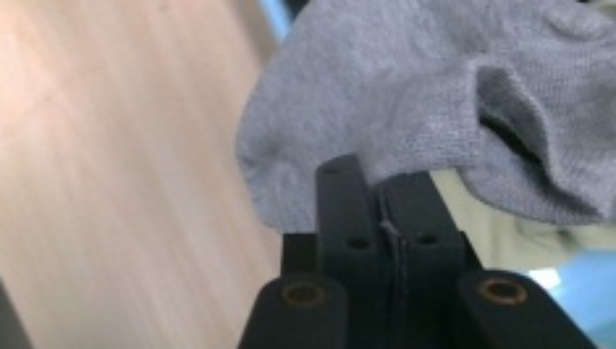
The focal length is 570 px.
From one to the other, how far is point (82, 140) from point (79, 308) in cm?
9.5

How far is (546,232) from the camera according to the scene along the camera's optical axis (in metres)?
0.293

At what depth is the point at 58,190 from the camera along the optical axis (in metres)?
0.320

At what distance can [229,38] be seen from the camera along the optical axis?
308mm

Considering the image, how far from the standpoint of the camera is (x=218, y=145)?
313mm

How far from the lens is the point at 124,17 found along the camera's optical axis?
12.27 inches

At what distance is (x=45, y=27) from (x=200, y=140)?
106 mm

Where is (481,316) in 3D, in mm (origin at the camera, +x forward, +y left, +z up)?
(66, -20, -16)

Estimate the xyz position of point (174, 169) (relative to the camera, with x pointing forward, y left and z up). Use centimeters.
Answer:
(31.6, 7.4, 0.3)

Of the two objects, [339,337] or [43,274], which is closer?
[339,337]

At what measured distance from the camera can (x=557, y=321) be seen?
6.4cm

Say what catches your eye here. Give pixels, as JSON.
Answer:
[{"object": "grey sock", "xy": [457, 101]}]

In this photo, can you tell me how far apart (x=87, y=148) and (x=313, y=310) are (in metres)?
0.281

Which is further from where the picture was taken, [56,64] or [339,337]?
[56,64]

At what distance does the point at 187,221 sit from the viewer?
317 mm

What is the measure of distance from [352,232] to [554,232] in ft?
0.797

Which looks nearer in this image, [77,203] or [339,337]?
[339,337]

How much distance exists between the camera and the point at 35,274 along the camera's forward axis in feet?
1.063
